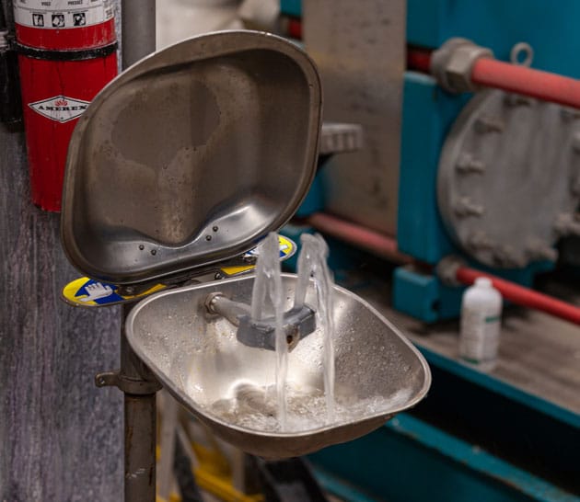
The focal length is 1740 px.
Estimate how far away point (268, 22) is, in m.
3.636
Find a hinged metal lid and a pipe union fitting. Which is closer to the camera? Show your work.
Hinged metal lid: at (191, 156), depth ≈ 218.4 cm
Pipe union fitting: at (457, 64), depth ≈ 306.1 cm
Comparison: 218.4 < 306.1
Closer: hinged metal lid
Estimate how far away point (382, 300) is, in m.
3.540
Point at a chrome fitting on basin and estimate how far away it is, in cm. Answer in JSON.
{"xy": [262, 326], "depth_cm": 206.7}
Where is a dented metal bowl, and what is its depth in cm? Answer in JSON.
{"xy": [250, 370], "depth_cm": 219.7}
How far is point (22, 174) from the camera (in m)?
2.280
